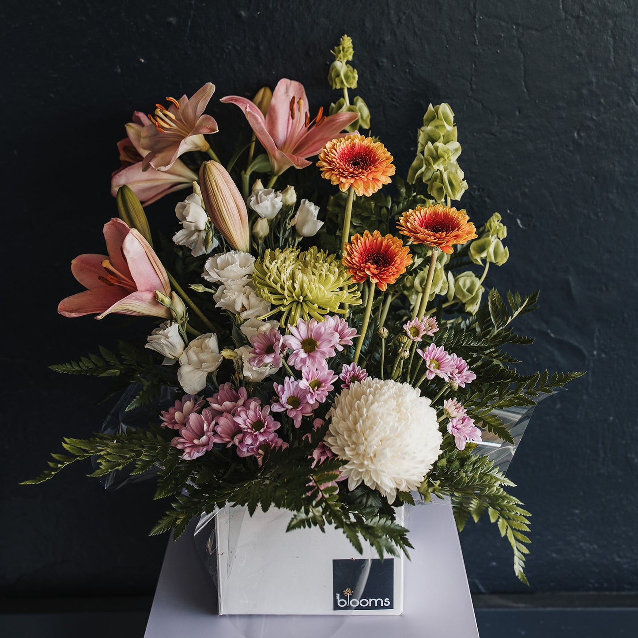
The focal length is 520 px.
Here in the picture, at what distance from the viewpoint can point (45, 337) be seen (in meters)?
1.05

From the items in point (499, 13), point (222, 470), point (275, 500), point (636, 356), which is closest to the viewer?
point (275, 500)

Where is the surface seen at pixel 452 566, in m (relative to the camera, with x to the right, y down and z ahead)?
(0.23, 0.43, 0.90)

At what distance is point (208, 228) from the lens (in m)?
0.70

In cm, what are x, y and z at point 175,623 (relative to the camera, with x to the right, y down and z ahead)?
(-23, 48, 83)

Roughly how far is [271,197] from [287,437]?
0.33 m

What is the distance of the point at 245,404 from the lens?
2.18 feet

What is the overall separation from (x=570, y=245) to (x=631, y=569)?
788 mm

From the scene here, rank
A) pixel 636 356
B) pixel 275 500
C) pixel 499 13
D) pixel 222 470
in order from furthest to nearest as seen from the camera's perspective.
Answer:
pixel 636 356 → pixel 499 13 → pixel 222 470 → pixel 275 500

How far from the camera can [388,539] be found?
60 cm

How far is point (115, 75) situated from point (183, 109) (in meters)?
0.24

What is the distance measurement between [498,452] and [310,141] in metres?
0.56

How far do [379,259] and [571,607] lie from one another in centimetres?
107

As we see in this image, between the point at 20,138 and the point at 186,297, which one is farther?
the point at 20,138

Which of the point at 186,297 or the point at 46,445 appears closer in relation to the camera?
the point at 186,297

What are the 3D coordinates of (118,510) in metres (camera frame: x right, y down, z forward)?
(-0.45, 0.43, 1.17)

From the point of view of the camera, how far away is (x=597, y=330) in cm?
105

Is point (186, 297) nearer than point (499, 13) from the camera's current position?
Yes

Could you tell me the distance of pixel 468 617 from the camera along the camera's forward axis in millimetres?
816

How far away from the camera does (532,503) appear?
116 cm

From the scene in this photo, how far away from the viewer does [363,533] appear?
0.58m

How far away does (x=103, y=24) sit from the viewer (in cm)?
88

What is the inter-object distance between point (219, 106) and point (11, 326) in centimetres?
60
